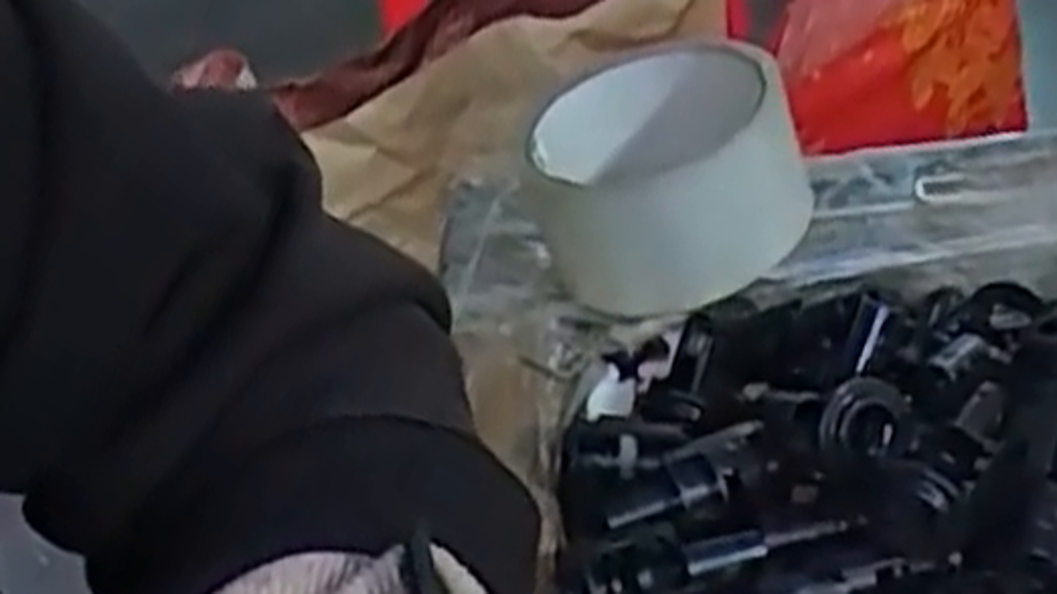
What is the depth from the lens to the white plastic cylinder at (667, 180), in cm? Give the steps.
Opposite edges: (523, 182), (810, 184)
True size across the line of sight ≈ 9.3 cm
Apparent size = sqrt((810 - 523)^2 + (184 - 182)^2) = 287 px
Focal length ≈ 1460 px
Depth = focal length * true size / apparent size = 1460 * 9.3 / 287 = 47.3 cm
